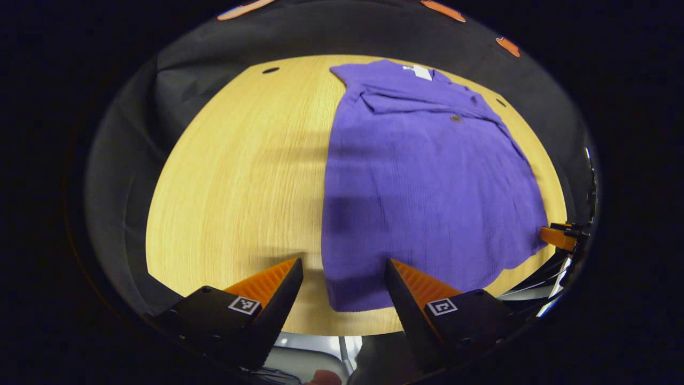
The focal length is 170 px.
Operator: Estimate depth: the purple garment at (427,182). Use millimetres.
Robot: 189 mm from the camera.
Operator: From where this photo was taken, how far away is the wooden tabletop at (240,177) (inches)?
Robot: The wooden tabletop at (240,177) sits about 8.0 in away.
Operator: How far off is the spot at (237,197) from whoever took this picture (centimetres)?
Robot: 19.1 cm, roughly.
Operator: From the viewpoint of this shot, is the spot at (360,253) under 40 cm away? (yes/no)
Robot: Yes
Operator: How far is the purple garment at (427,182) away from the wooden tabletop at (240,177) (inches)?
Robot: About 9.6 in.
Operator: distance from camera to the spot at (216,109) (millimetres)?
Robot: The spot at (216,109) sits about 281 mm away.
